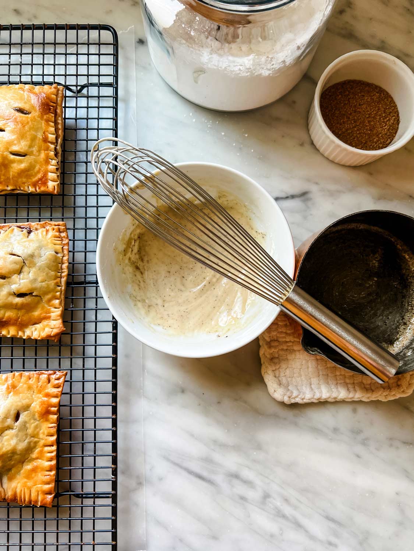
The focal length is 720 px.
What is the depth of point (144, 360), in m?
0.605
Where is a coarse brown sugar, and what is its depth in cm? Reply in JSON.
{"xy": [360, 114], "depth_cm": 59.5}
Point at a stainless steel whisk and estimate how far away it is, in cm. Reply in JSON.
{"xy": [221, 243], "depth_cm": 57.7}
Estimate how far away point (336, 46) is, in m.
0.624
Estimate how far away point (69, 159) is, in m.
0.606
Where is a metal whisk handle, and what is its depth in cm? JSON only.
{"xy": [341, 335], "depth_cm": 51.2}
